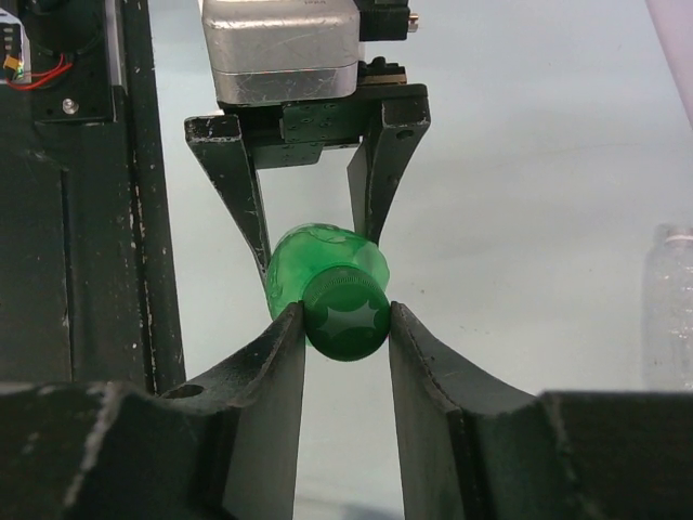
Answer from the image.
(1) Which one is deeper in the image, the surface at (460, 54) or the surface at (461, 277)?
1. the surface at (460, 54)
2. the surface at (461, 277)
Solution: 1
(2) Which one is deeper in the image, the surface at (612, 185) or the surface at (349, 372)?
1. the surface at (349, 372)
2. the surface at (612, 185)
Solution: 2
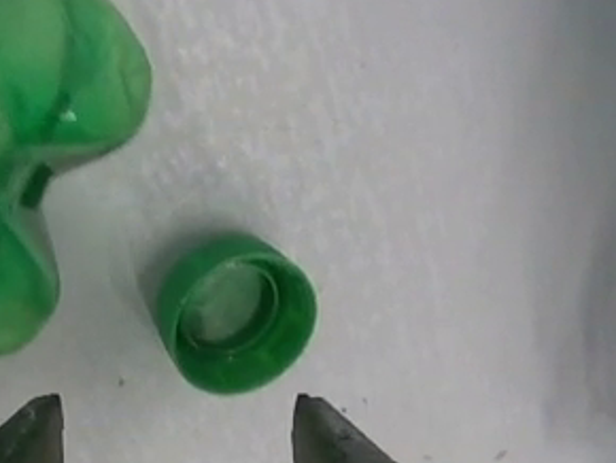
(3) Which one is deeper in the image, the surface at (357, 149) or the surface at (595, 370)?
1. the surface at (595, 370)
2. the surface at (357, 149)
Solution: 1
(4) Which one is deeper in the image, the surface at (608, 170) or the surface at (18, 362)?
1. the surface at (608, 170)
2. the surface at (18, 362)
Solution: 1
